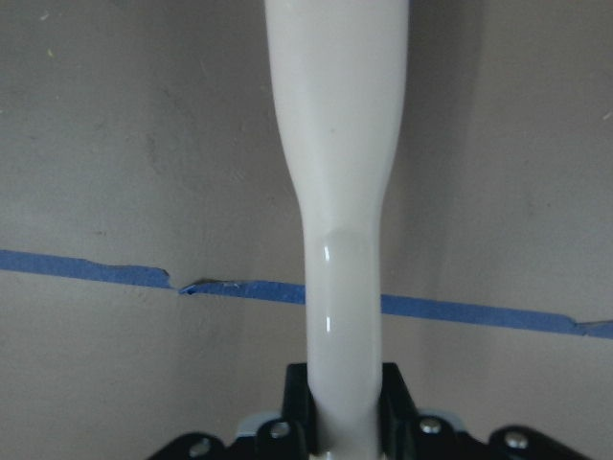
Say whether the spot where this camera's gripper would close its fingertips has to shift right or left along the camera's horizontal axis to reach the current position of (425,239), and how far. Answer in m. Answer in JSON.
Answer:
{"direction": "right", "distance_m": 0.040}

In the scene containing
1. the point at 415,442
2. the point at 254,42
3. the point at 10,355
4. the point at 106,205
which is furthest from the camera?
the point at 10,355

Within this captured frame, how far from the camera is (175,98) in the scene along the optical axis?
18.0 centimetres

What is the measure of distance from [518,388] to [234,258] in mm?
155

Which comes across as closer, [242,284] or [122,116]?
[122,116]

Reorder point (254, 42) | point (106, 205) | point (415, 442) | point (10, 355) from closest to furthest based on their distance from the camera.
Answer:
point (415, 442) < point (254, 42) < point (106, 205) < point (10, 355)

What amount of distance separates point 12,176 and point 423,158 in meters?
0.18

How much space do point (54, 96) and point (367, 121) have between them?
0.438 ft

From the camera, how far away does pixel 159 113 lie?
0.18 metres

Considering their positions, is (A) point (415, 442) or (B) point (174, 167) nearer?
(A) point (415, 442)

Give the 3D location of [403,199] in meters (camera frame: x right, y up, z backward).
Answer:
(0.041, 0.014, -0.192)

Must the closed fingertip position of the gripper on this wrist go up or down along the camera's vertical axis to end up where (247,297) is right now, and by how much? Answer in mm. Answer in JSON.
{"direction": "up", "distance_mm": 27}

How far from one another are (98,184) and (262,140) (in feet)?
0.24

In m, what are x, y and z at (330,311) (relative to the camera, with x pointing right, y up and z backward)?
(0.007, -0.024, -0.131)

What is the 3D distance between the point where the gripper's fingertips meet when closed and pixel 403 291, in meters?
0.06

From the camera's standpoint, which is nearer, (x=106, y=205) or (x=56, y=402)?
(x=106, y=205)

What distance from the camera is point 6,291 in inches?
8.18

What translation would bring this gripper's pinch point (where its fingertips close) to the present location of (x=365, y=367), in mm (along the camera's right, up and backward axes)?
(5, 18, 29)

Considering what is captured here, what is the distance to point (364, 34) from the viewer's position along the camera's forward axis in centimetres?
12.4

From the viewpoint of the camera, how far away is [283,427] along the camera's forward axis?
11.3 centimetres

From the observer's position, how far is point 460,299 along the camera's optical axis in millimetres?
207

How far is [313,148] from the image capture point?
5.07 inches

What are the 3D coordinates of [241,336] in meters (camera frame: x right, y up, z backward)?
(-0.032, -0.051, -0.214)

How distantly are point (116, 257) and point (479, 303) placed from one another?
168 millimetres

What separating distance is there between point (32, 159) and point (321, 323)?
146 mm

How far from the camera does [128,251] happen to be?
20.1 centimetres

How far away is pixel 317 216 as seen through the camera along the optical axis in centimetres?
13.2
